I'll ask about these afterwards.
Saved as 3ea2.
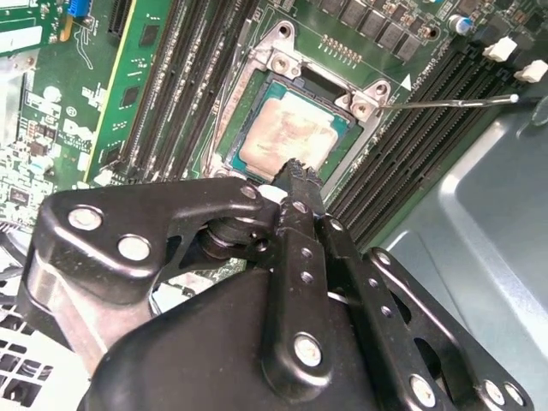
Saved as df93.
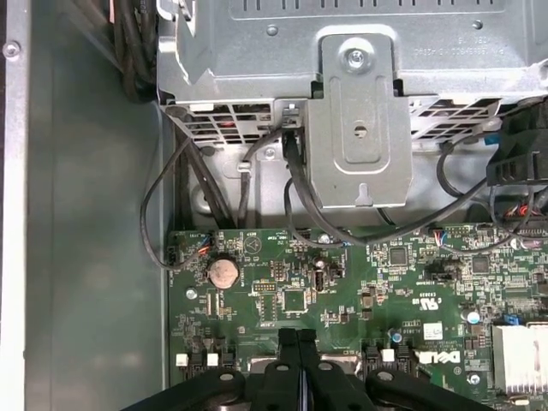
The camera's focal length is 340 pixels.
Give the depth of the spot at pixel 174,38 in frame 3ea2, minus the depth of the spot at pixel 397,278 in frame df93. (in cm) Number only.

-8.1

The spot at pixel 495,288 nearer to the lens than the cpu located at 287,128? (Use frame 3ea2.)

Yep

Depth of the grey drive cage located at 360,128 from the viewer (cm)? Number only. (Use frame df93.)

16.1

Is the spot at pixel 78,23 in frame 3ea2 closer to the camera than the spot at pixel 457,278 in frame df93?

Yep

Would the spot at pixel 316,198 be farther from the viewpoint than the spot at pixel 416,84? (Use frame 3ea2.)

Nope

